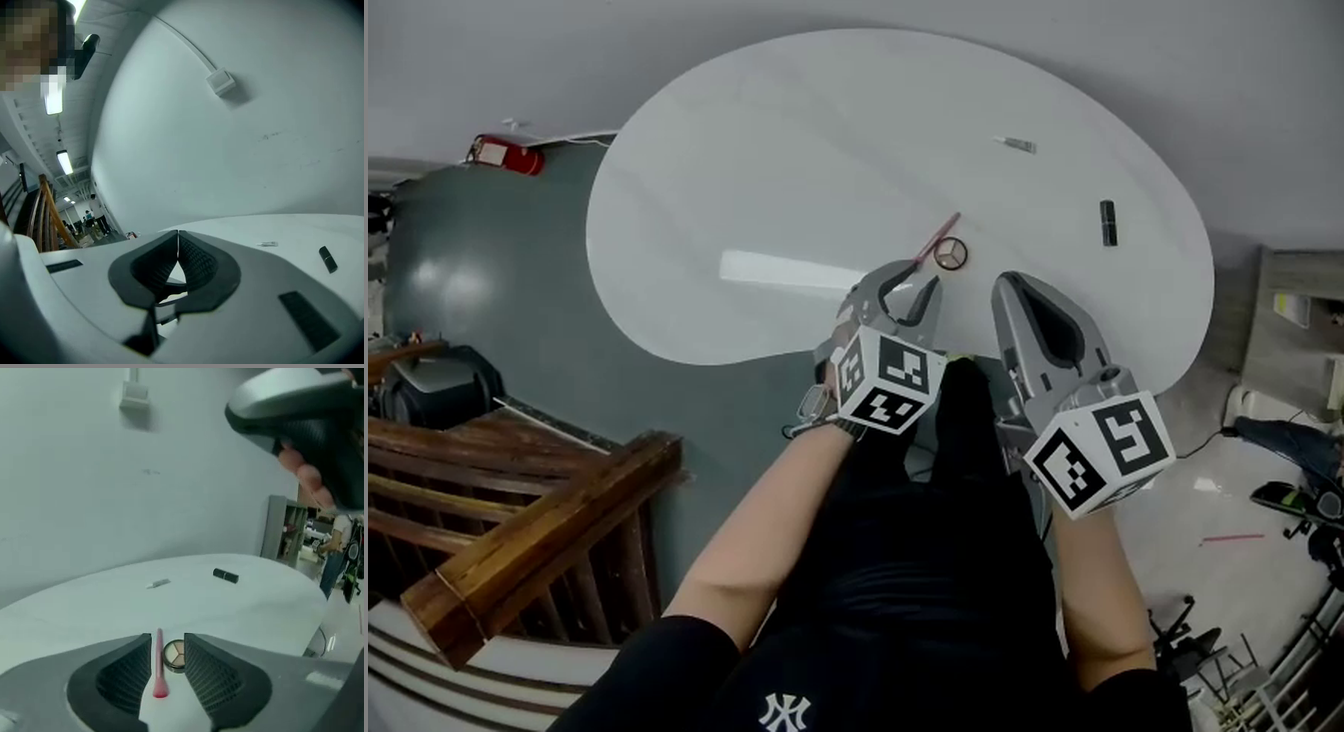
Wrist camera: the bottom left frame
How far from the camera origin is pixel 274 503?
100.9 cm

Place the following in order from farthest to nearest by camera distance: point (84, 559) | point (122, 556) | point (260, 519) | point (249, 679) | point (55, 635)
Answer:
point (260, 519) > point (122, 556) > point (84, 559) > point (55, 635) > point (249, 679)

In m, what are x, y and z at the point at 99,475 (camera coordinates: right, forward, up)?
(-0.248, 0.378, 0.234)

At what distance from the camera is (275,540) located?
1.073 meters

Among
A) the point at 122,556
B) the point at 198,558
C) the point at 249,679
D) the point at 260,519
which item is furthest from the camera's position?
the point at 260,519

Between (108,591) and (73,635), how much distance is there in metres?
0.155

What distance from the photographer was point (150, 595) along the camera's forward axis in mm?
337

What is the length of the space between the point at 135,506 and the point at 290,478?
165.7 centimetres

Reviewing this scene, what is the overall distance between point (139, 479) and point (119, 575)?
0.330 m

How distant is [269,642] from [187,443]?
0.686m

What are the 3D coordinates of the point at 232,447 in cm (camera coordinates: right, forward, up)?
(27.0, 66.6, 54.7)

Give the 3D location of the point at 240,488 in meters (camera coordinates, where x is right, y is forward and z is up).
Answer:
(0.343, 0.782, 0.363)

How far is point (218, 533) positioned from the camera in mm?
761

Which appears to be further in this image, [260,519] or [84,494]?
[260,519]

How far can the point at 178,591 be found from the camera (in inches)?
14.07

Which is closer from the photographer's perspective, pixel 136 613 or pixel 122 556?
pixel 136 613

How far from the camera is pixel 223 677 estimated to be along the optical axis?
0.192ft

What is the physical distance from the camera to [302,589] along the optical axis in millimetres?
352

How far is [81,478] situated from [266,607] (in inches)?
23.90

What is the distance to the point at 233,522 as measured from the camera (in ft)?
2.667

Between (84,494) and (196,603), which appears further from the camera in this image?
(84,494)

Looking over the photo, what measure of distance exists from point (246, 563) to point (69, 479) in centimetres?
65.4

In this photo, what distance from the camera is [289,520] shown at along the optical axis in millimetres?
1165
